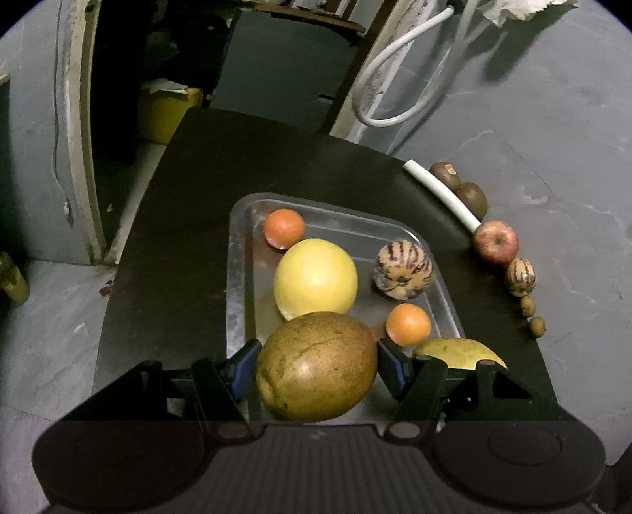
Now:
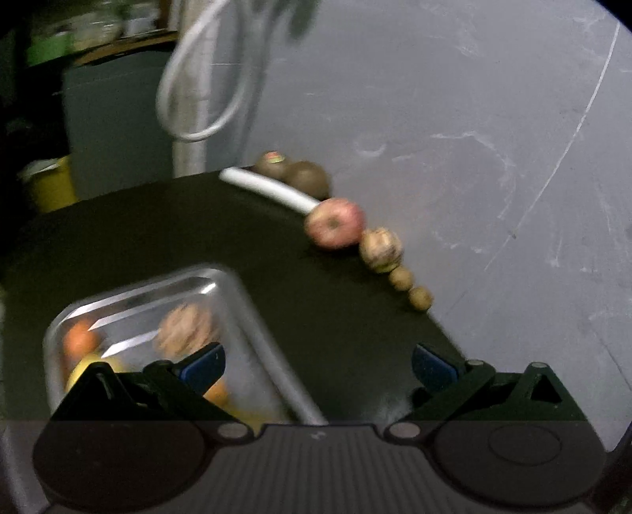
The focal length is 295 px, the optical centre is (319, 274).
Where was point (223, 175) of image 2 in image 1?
[408, 165]
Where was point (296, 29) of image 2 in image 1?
[489, 73]
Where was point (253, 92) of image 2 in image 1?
[427, 108]
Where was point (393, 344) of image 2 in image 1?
[516, 351]
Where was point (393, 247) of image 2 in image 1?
[534, 277]
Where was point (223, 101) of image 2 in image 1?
[397, 102]
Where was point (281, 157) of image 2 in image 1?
[453, 171]
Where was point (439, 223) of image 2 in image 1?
[569, 271]
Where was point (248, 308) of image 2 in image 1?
[437, 273]
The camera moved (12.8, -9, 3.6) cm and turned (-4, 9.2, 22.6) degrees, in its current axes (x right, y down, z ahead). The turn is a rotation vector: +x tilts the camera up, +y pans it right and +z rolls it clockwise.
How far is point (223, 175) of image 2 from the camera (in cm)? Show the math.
Same point in image 1: (408, 165)
Lens distortion: too large to triangulate
Depth by eye: about 40.4 cm
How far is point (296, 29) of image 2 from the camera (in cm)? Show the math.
Same point in image 1: (489, 73)
Lens distortion: too large to triangulate
Depth by eye: about 36.9 cm
